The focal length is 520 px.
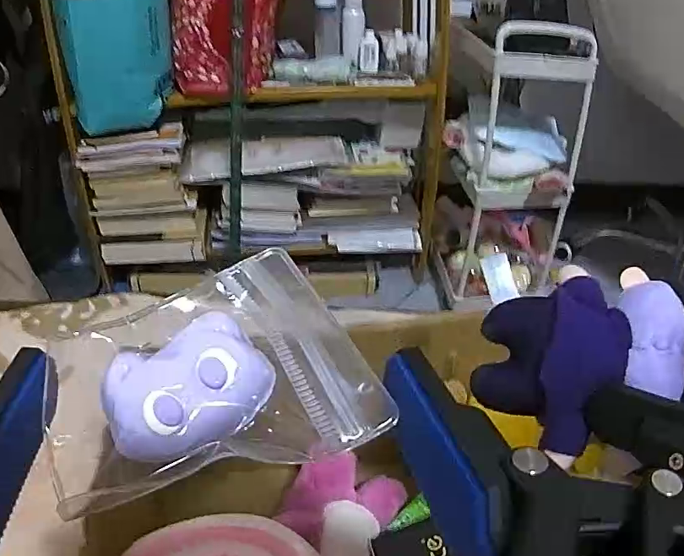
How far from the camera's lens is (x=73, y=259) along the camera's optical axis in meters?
1.066

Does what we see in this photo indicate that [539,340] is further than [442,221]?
No

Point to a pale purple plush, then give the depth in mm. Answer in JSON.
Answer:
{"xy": [186, 394], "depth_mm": 102}

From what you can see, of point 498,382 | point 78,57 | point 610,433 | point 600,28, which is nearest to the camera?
point 610,433

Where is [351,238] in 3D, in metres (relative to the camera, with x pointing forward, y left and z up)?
(1.037, -0.020, 0.077)

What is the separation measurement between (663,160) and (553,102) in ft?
1.785

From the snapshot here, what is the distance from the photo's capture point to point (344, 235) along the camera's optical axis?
40.77 inches

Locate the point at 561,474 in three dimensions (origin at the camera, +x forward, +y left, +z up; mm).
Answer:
(79, -39, -33)

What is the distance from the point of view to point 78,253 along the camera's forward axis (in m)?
1.053

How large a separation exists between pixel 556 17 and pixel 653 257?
71.8 cm

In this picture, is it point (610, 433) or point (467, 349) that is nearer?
point (610, 433)

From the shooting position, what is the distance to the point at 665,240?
1.130 m

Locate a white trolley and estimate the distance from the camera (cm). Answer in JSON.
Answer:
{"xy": [523, 174], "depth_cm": 83.3}

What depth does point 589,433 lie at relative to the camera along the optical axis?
144mm

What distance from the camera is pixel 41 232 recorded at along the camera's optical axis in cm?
95.9

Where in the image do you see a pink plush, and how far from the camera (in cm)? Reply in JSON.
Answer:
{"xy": [338, 512], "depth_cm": 23.4}

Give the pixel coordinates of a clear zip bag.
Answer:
[270,343]

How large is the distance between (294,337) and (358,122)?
0.908 metres

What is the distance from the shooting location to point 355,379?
11.6cm

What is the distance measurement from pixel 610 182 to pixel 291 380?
4.955ft

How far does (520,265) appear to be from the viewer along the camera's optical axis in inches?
41.16
